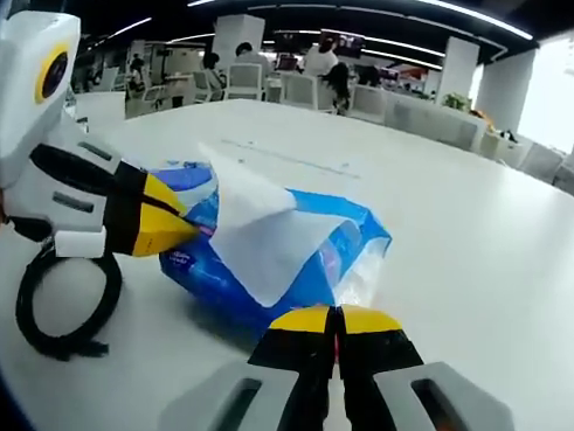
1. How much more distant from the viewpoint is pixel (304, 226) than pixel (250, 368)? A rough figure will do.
7cm
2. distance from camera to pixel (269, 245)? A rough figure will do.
13cm
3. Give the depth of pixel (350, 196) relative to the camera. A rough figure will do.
33cm
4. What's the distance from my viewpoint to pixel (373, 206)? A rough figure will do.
31cm
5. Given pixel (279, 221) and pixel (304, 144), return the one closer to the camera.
Pixel (279, 221)
